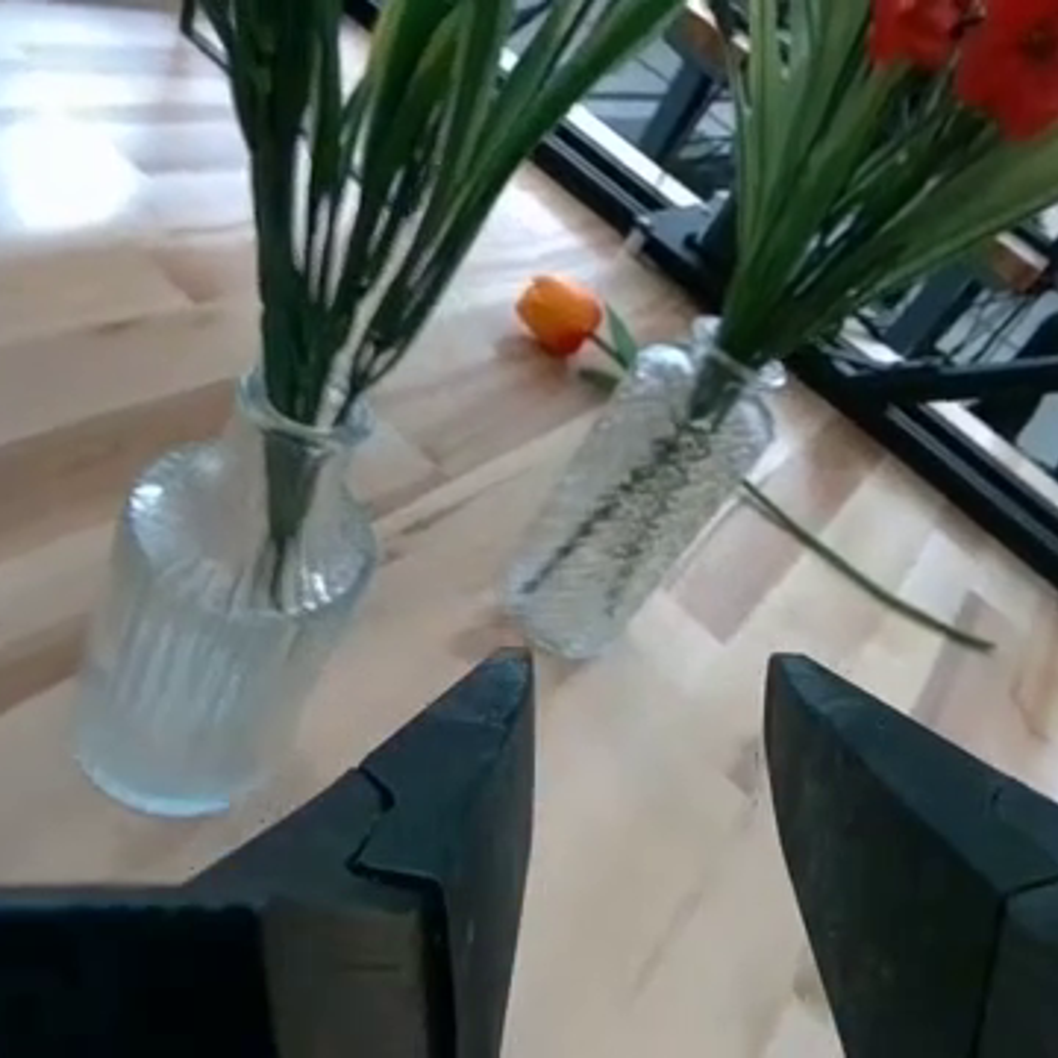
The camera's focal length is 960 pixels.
**Question:** What's the straight distance from the vase near 248,548 over to the orange bloom near 559,310?
**Answer:** 0.335 m

**Question:** Which is nearest the camera out of the vase near 248,548 and the orange bloom near 559,310?
**Answer:** The vase

**Question:** Is the vase near 248,548's width bigger than 0.1 m? (yes/no)
**Answer:** No

**Question:** Quick one: is the orange bloom near 559,310 under 0.02 m wide? (yes/no)
**Answer:** No

